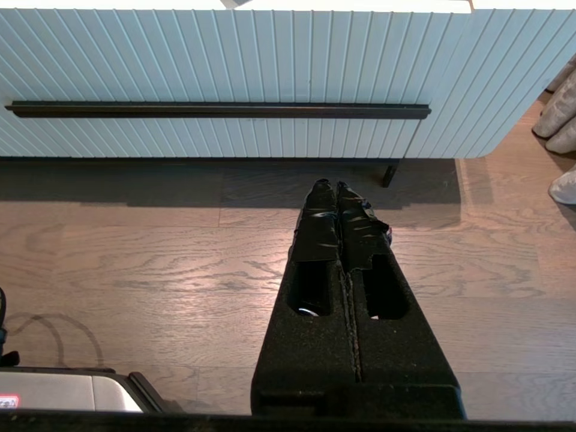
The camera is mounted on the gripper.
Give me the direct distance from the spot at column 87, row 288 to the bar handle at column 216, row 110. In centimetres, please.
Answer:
about 43.9 centimetres
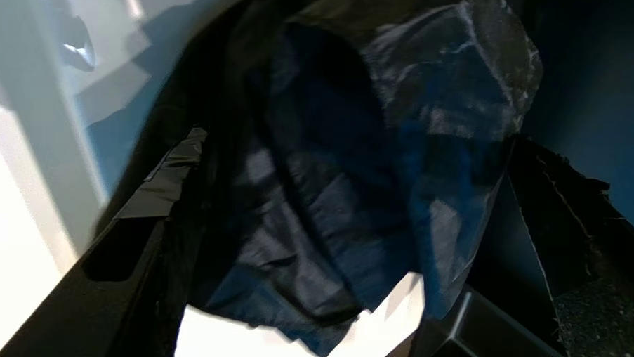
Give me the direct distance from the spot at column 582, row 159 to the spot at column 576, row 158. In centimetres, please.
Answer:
about 0.5 centimetres
